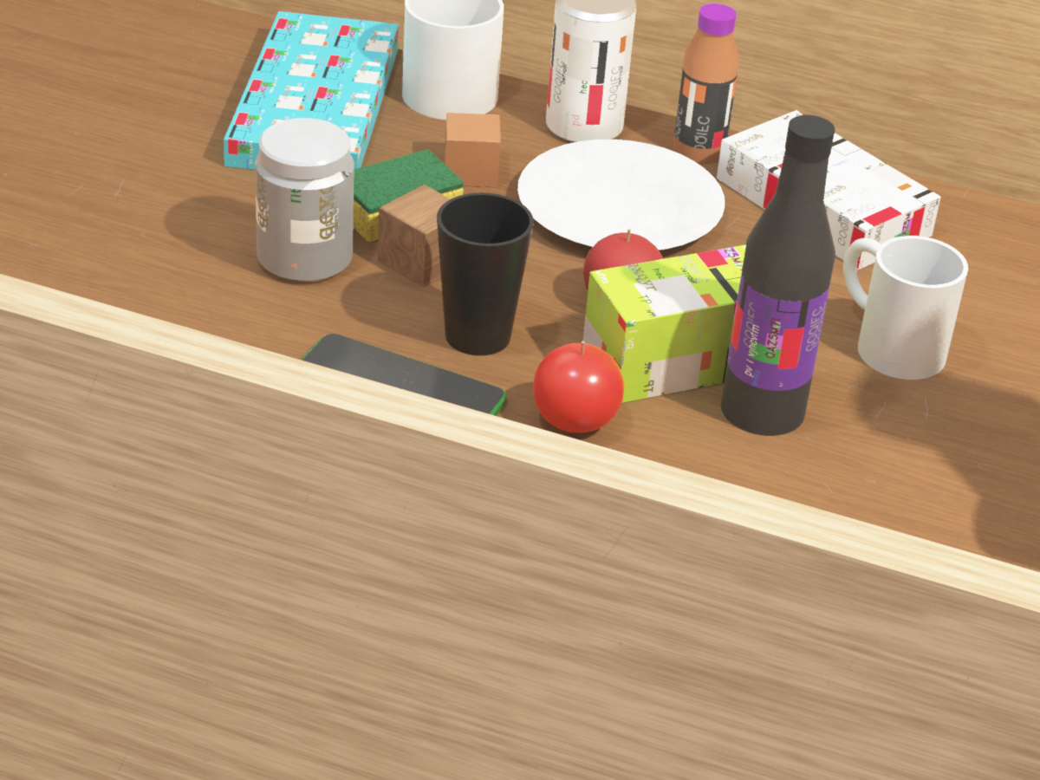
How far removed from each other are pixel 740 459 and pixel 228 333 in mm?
381

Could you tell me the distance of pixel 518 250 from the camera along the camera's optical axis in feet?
4.706

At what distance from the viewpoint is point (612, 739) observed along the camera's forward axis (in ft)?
2.628

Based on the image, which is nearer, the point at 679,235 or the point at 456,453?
the point at 456,453

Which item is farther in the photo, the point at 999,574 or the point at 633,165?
the point at 633,165

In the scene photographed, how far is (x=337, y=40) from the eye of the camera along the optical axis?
1794 mm

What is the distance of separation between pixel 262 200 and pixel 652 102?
2.220ft

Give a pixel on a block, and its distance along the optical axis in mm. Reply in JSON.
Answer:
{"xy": [412, 235], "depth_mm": 1535}

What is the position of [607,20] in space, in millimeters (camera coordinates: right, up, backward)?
(70, 298, -1658)

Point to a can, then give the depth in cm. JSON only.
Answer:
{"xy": [589, 68], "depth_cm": 168.3}

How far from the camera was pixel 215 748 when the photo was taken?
89.4 cm

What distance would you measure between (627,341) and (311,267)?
0.262 meters

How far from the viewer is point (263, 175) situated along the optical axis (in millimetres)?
1501

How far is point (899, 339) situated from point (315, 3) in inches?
36.24

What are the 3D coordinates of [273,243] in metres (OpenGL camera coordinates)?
(-0.183, 0.108, -1.527)

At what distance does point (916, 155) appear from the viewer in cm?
201.5

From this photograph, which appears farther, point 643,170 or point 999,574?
point 643,170

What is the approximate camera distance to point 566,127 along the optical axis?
5.652 feet

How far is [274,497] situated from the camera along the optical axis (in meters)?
0.792
